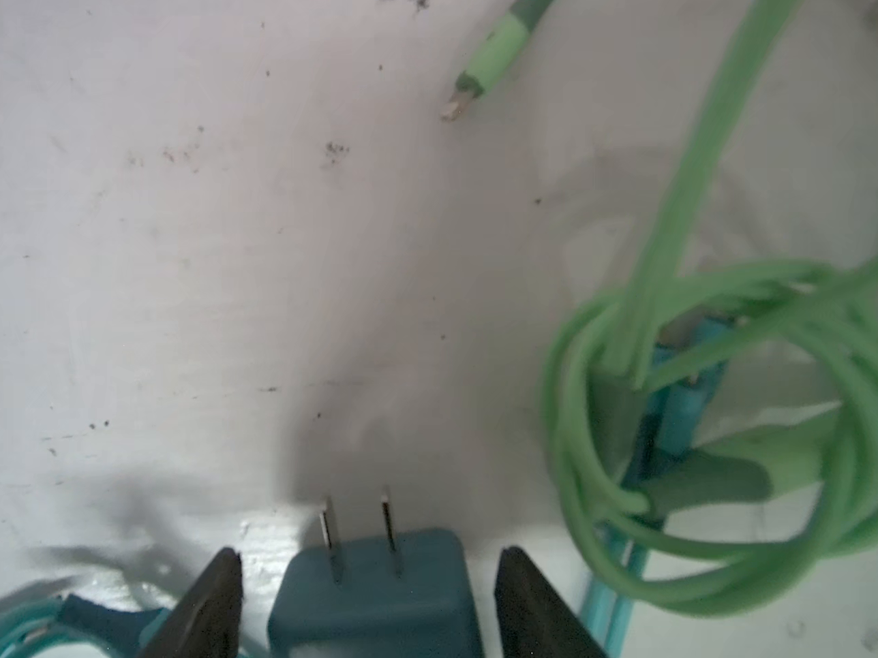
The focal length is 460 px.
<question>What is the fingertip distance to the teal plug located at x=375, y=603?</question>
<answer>Roughly 0.006 metres.</answer>
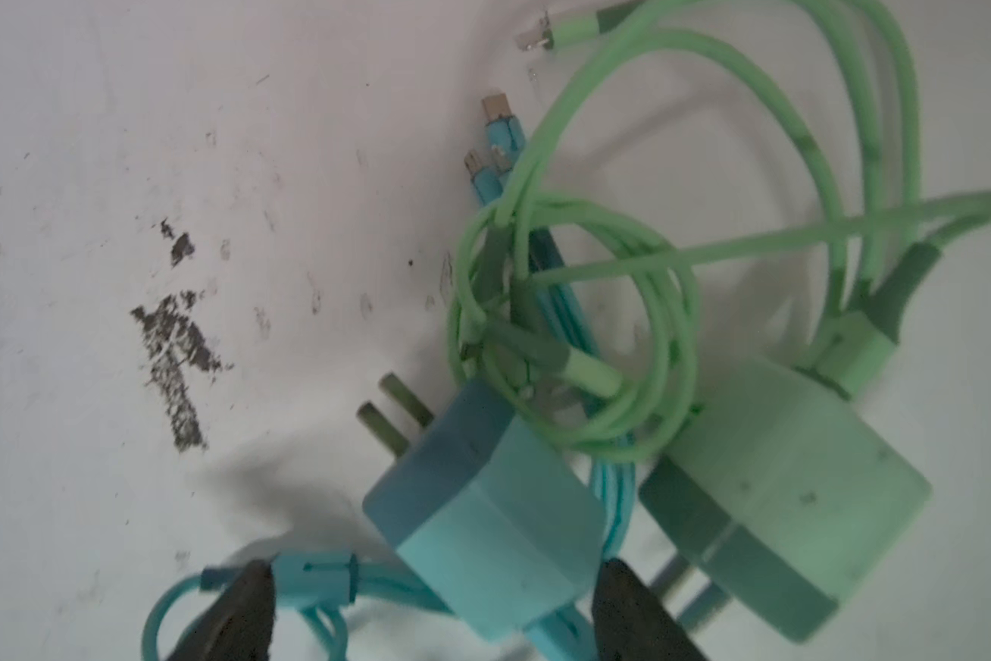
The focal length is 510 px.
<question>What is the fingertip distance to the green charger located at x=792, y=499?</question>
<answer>Roughly 0.078 metres.</answer>
